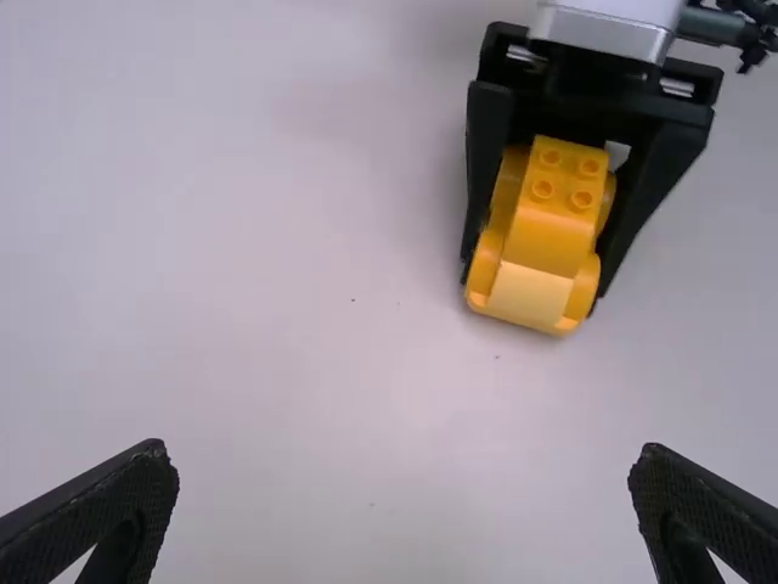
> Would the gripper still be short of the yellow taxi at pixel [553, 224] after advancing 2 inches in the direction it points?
yes
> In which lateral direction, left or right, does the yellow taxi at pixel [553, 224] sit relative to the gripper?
right
